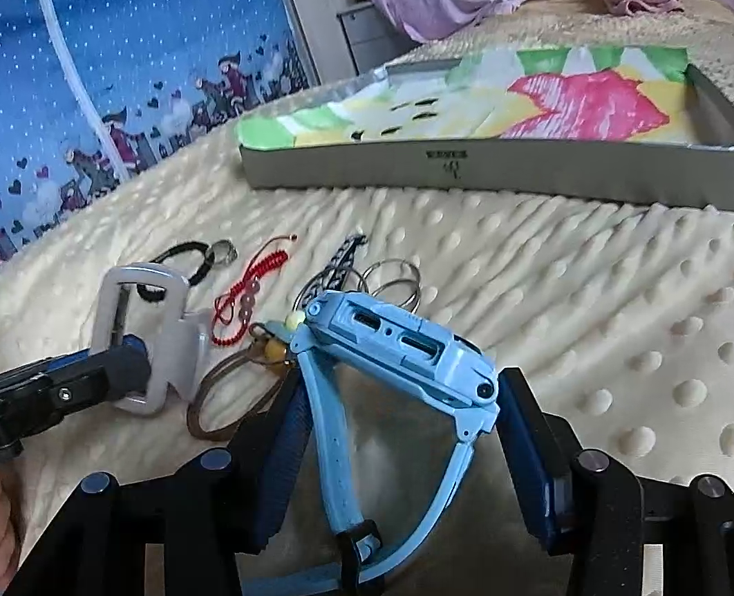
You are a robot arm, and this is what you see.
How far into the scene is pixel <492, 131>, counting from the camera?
around 28.9 cm
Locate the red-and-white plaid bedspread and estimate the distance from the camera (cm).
not found
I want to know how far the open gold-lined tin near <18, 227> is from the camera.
can't see any open gold-lined tin
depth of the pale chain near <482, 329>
pale chain not found
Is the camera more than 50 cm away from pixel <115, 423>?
nope
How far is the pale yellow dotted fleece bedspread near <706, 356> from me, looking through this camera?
around 10.3 cm
